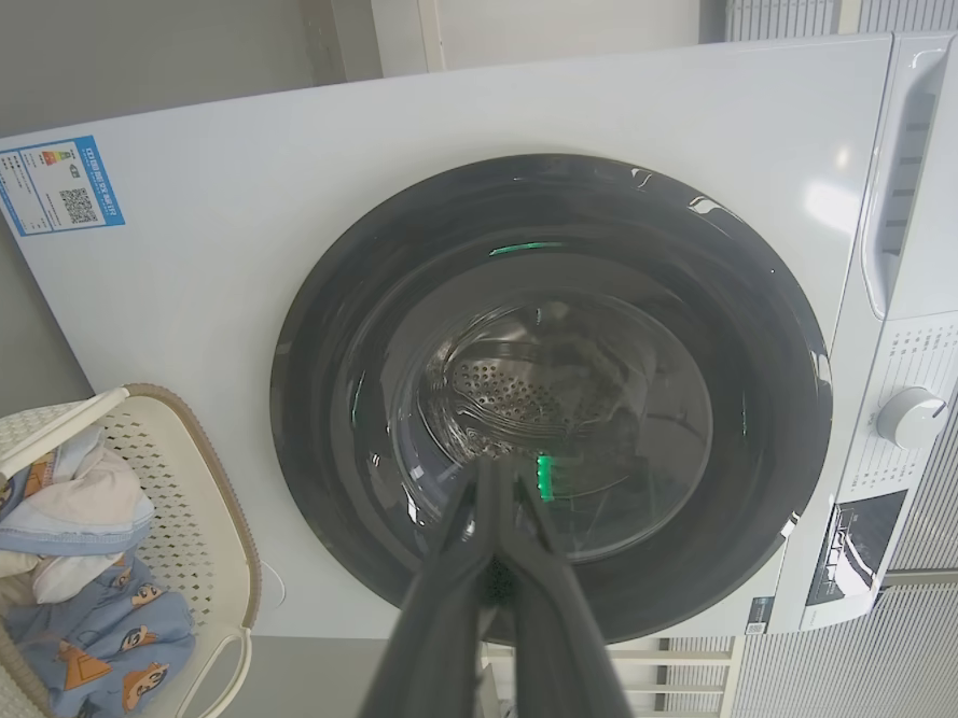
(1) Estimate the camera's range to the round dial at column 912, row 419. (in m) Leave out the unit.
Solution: 0.459
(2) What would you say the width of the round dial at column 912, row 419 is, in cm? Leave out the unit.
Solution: 5.3
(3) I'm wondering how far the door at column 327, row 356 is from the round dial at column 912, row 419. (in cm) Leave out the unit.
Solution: 50.5
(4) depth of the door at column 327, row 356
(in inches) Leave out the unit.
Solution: 17.3
